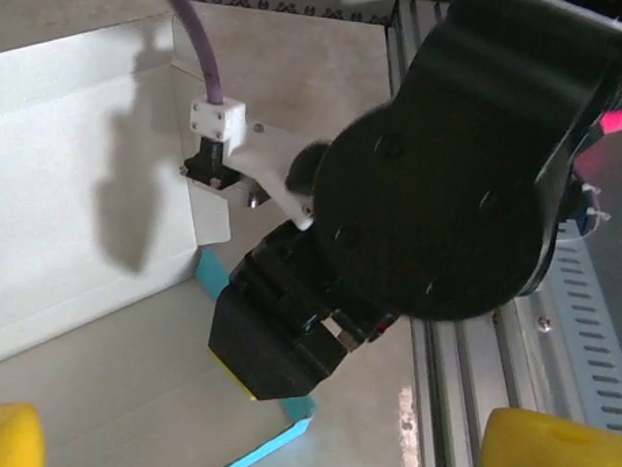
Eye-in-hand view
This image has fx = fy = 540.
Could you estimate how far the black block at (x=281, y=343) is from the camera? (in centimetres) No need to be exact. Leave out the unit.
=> 23
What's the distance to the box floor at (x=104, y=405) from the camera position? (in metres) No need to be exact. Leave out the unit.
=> 0.31
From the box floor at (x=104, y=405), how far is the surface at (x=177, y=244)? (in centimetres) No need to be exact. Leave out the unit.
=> 11
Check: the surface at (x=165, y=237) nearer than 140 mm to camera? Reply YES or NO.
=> NO
